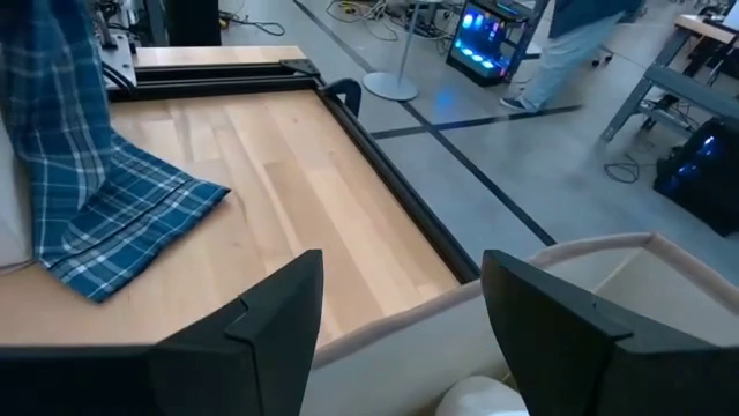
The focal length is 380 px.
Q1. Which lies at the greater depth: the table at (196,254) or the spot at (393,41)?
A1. I think the spot at (393,41).

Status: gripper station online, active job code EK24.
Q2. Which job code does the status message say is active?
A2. The active job code is EK24.

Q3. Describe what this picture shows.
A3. A gripper is held over a pale fabric bin beside a wooden tabletop with a plaid cloth on it, in a workspace with computers, cables and a person in the background.

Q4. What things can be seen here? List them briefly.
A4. Plaid cloth, wooden table, fabric bin, gripper fingers, computers, cables, a person's legs

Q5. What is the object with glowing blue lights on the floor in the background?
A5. It is a desktop computer case.

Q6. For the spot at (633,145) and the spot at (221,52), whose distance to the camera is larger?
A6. The spot at (633,145).

